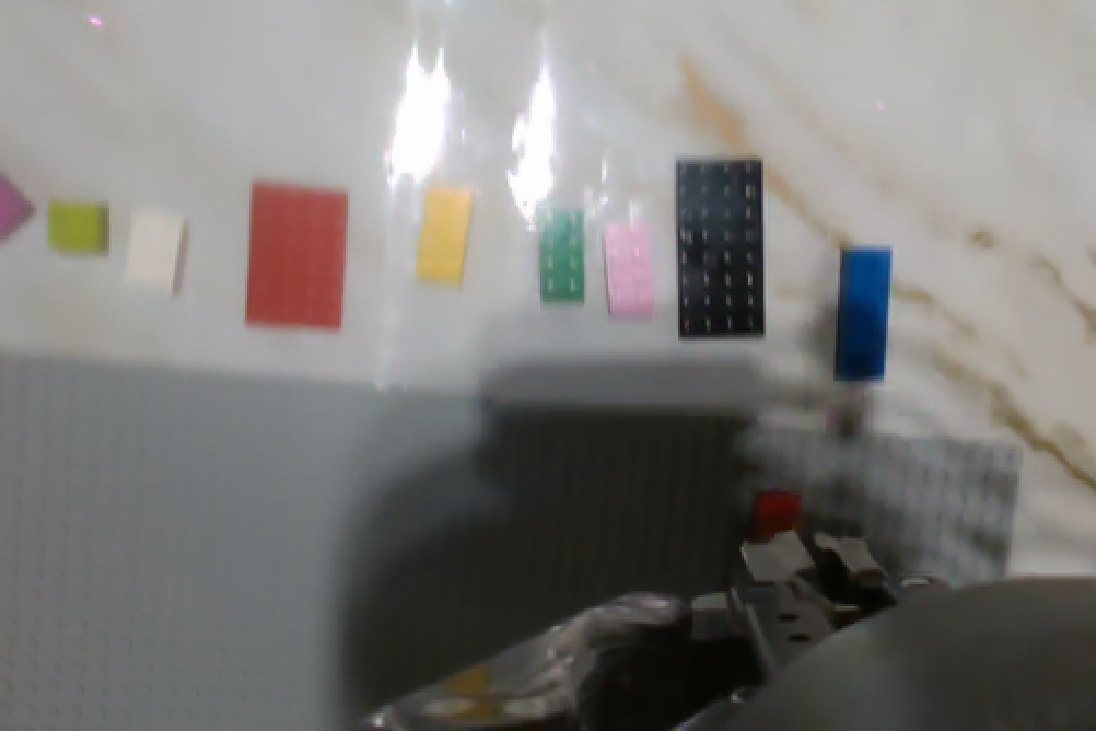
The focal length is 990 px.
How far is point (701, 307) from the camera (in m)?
0.363
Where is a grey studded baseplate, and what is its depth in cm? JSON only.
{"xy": [254, 546], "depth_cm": 35.5}
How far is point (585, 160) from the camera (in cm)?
35.6
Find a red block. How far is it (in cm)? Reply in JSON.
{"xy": [298, 213], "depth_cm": 34.6}
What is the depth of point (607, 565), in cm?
36.9
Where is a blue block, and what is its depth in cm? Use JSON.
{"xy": [863, 322], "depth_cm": 36.8}
